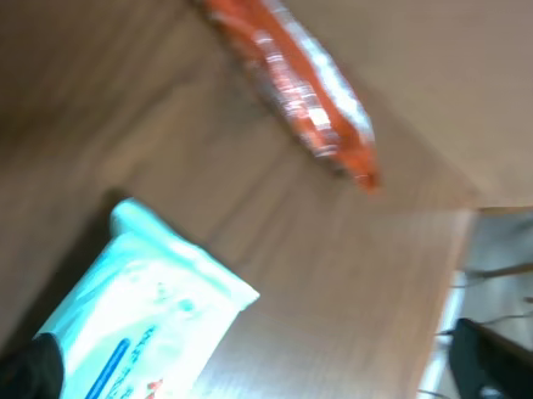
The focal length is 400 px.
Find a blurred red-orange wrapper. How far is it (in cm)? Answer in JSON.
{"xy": [290, 74], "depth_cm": 24.9}
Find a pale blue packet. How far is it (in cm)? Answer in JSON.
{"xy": [144, 327], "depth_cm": 19.3}
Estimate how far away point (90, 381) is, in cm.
17.8
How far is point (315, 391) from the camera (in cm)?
26.5
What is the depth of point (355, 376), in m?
0.283
